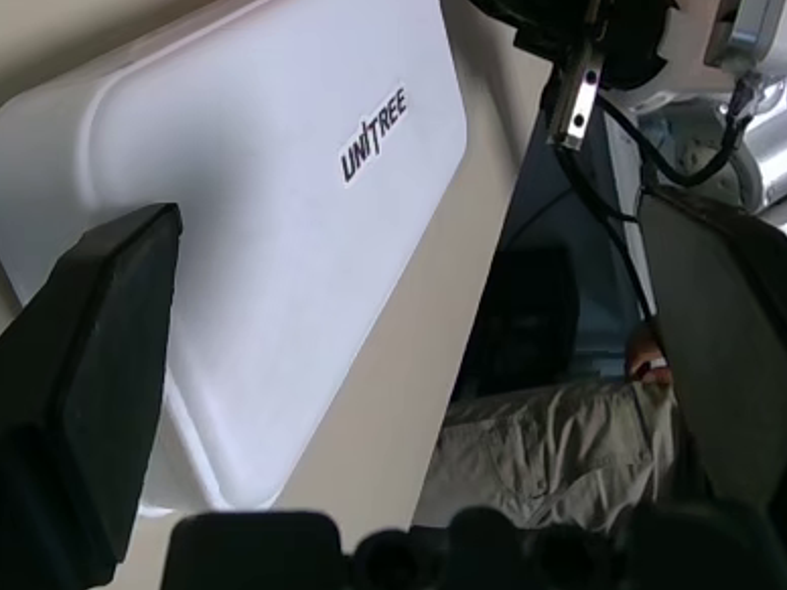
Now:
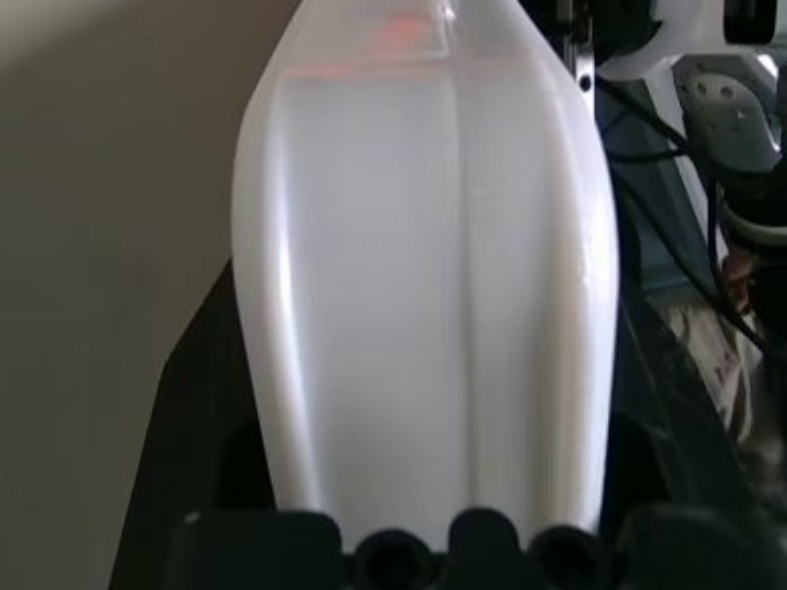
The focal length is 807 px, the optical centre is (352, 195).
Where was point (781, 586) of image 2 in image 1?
on the gripper
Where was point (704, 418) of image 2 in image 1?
on the gripper
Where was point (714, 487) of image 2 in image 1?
on the gripper
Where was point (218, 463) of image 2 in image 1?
on the gripper
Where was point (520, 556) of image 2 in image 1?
on the gripper
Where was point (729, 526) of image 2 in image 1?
on the gripper
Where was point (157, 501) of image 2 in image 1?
on the gripper
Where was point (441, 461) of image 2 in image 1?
out of view
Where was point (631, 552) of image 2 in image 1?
on the gripper
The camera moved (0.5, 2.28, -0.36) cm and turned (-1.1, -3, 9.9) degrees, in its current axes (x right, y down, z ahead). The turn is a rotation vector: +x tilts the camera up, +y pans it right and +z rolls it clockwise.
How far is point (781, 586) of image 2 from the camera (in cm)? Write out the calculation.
In image 1: it moves with the camera, so can't triangulate
Estimated depth ≈ 5.8 cm
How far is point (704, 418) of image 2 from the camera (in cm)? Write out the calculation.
In image 1: it moves with the camera, so can't triangulate
Estimated depth ≈ 7.7 cm
